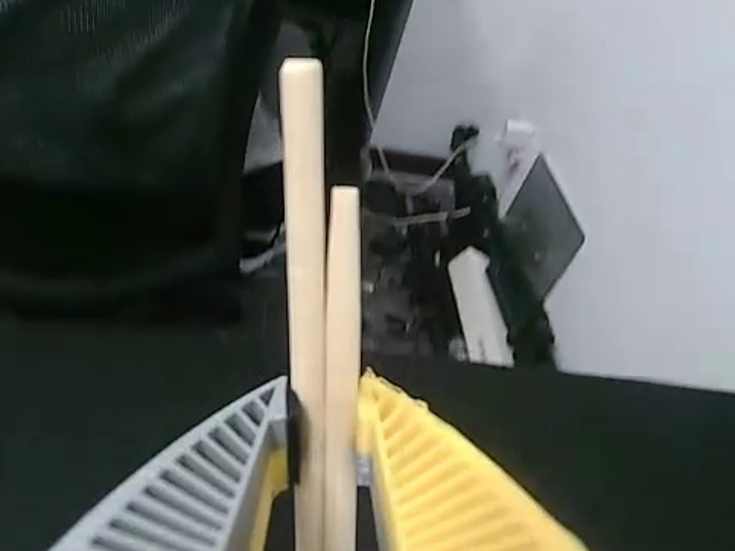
**Question:** Quick one: depth of the point at (550,311)? A rough figure will do.
**Answer:** 132 cm.

**Question:** From this vantage point, how far off is the point at (407,178)? A rough figure will do.
**Answer:** 175 cm.

**Question:** Can you tell how far the point at (446,261) is from the camera? A rough figure will do.
**Answer:** 154 cm.

**Question:** Based on this photo, what's the distance between the point at (407,178) and the point at (537,26)? A rough figure will do.
**Answer:** 49 cm.

**Question:** the depth at the point at (665,124)? A rough figure will do.
**Answer:** 107 cm.

**Question:** From this vantage point, how far off is the point at (537,26)? A rough figure will do.
**Answer:** 143 cm.

